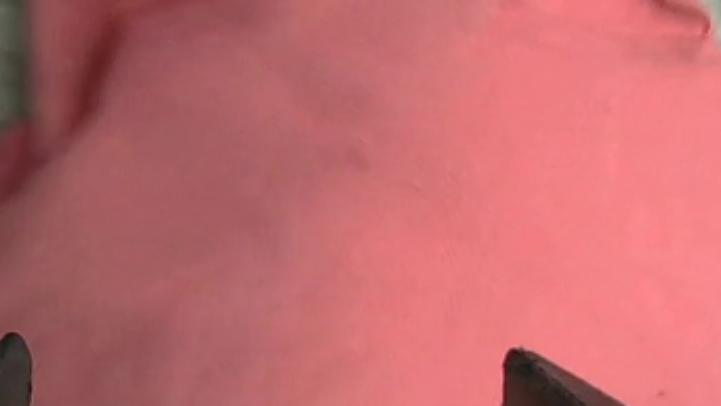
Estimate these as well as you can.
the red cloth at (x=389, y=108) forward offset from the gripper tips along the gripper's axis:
102 mm
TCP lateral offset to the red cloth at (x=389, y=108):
right: 31 mm
